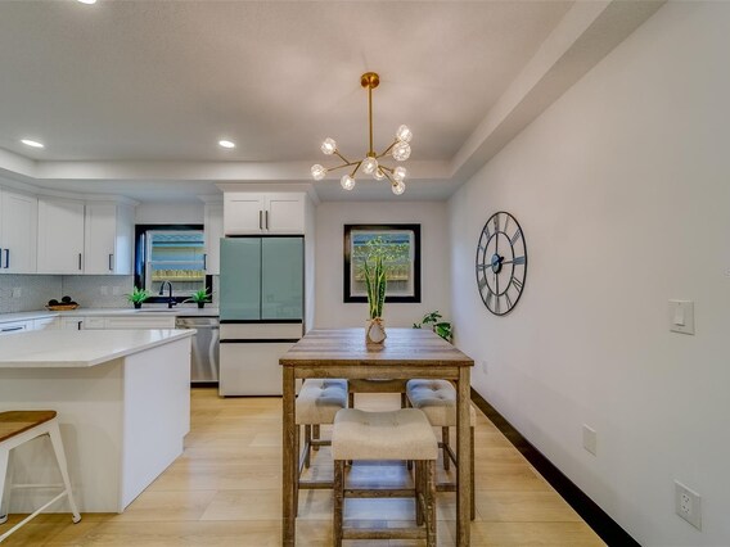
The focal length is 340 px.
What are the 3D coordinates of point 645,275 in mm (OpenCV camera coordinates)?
(1197, 8, 1482)

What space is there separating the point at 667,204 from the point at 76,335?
340 centimetres

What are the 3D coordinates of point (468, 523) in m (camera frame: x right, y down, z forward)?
(0.47, 1.14, 1.57)

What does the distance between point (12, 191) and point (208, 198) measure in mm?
1956

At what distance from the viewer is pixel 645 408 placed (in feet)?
4.87

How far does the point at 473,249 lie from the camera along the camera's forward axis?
141 inches

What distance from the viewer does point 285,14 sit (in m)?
1.64

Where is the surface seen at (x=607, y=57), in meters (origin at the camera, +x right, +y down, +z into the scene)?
(1.18, -1.06, 1.70)

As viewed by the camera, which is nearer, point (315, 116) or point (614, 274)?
point (614, 274)

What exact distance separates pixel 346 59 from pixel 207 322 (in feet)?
10.6

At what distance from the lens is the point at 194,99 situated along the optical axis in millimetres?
2404

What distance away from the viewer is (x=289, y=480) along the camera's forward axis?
5.28 feet

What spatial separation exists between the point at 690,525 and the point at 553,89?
7.01 feet

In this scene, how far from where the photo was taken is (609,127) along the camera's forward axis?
168 centimetres

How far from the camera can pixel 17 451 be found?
5.93 feet

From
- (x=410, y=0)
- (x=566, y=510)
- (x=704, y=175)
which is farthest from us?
(x=566, y=510)

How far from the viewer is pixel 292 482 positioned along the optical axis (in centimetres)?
162

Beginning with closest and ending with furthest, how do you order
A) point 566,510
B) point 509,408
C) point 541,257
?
point 566,510, point 541,257, point 509,408

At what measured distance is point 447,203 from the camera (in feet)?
15.2

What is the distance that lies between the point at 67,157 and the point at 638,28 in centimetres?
466

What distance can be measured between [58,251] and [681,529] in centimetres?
568

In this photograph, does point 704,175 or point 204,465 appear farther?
point 204,465
